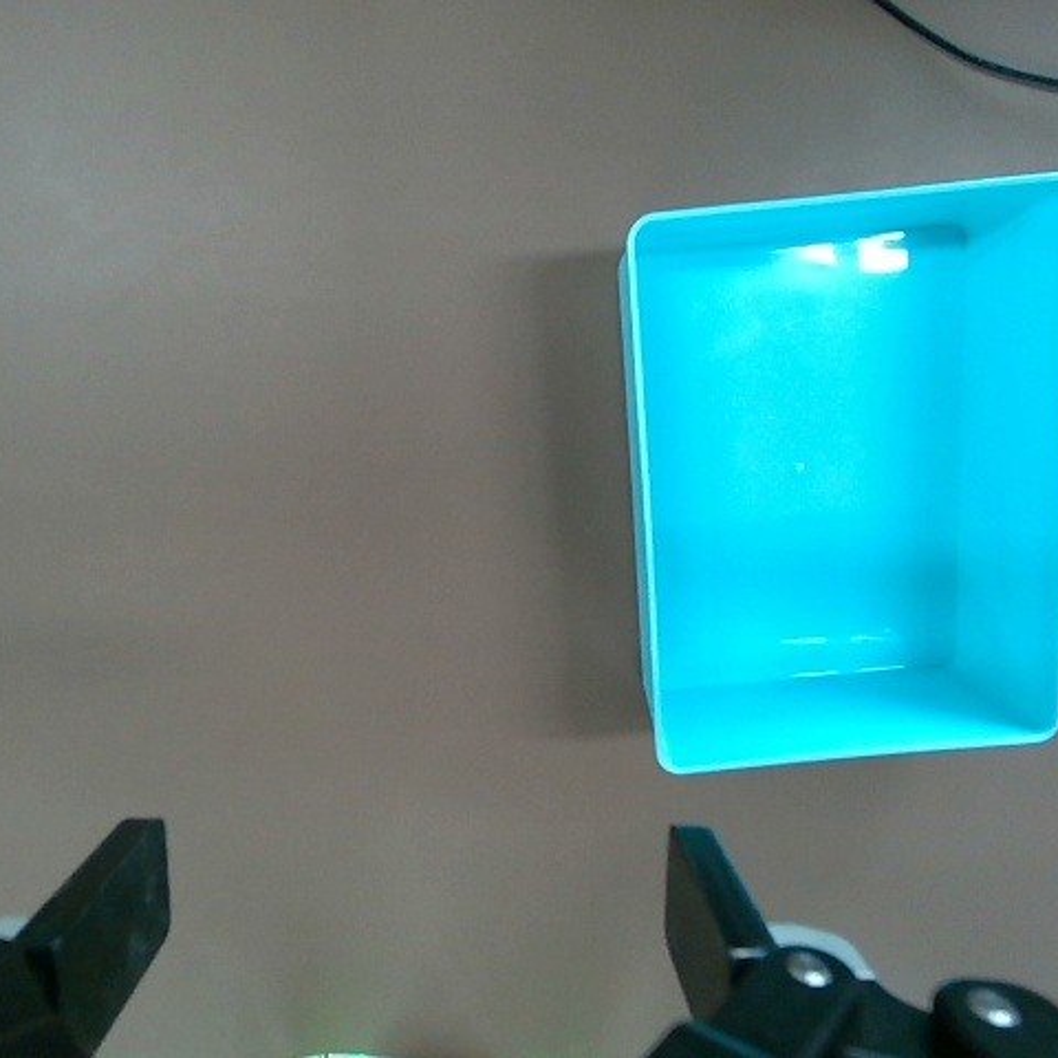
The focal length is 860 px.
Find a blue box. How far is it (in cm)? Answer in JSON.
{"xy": [851, 472], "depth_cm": 57.1}
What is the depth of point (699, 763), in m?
0.51
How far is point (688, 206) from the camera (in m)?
0.54
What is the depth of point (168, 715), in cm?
61.2
